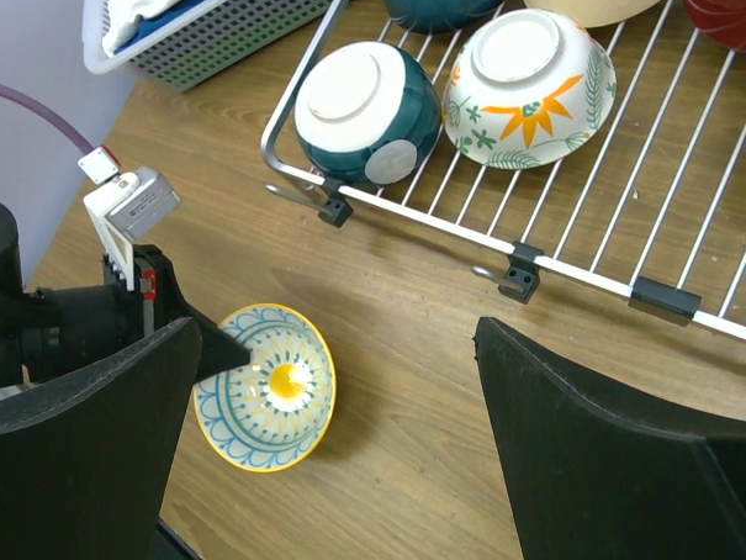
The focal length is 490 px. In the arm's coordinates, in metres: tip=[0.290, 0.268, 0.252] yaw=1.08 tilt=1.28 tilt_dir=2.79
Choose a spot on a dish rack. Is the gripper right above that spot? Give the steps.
Dish rack: at (582, 217)
Where the gripper would land: (484, 400)
Gap right in the picture ≈ 0.087 m
Gap up in the picture ≈ 0.126 m
Picture right, in the arm's axes = (cos(yaw), sin(yaw)) = (cos(1.08), sin(1.08)) = (0.471, 0.882)
Picture up, in the arm's axes = (-sin(yaw), cos(yaw)) = (-0.882, 0.471)
Move = gap right · picture right + gap up · picture up = 0.087 · (0.471, 0.882) + 0.126 · (-0.882, 0.471) = (-0.070, 0.136) m
Target = tip + move = (0.290, 0.268) + (-0.070, 0.136) = (0.220, 0.404) m
Length of the move = √((-0.070)² + 0.136²) = 0.153 m
Lined up (within 0.02 m)? 0.153 ≥ 0.02, so no
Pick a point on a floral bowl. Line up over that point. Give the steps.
Floral bowl: at (265, 412)
Where the gripper would land: (484, 400)
Gap right in the picture ≈ -0.175 m
Gap up in the picture ≈ -0.001 m
Picture right, in the arm's axes = (cos(yaw), sin(yaw)) = (cos(1.08), sin(1.08)) = (0.471, 0.882)
Picture up, in the arm's axes = (-sin(yaw), cos(yaw)) = (-0.882, 0.471)
Move = gap right · picture right + gap up · picture up = -0.175 · (0.471, 0.882) + (-0.001) · (-0.882, 0.471) = (-0.082, -0.155) m
Target = tip + move = (0.290, 0.268) + (-0.082, -0.155) = (0.208, 0.113) m
Length of the move = √((-0.082)² + (-0.155)²) = 0.175 m
Lined up to begin with (within 0.02 m)? 0.175 ≥ 0.02, so no
